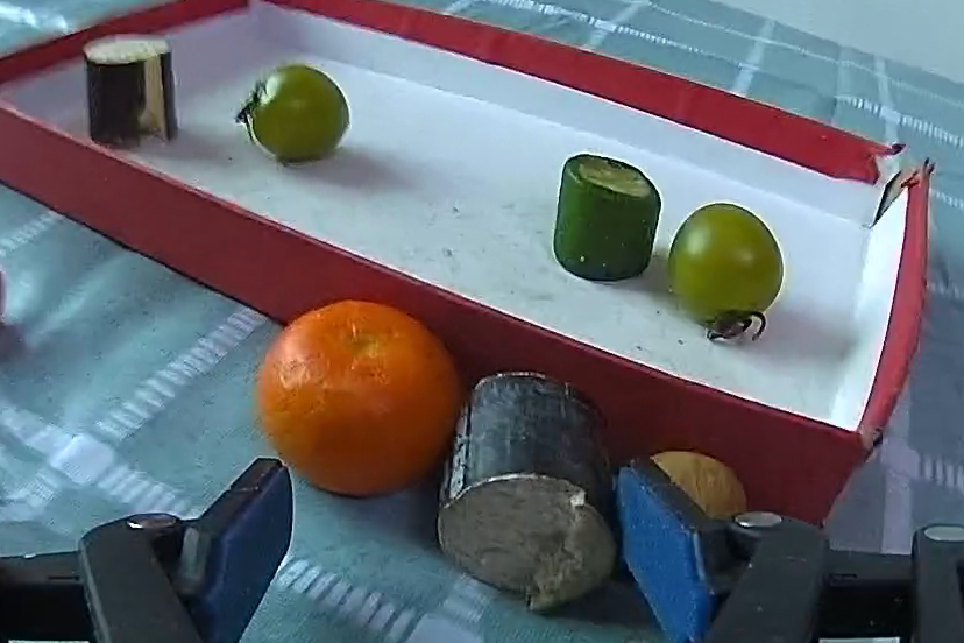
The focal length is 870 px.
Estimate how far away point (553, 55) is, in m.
0.369
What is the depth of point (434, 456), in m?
0.184
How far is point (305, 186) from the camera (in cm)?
30.4
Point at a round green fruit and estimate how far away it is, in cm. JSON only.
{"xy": [291, 111], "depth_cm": 30.6}
